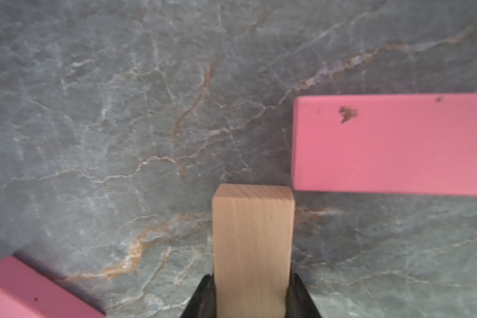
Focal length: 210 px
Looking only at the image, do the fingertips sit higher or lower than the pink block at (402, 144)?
The fingertips are lower in the image.
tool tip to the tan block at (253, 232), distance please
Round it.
3 centimetres from the fingertips.
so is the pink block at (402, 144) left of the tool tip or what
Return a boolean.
false
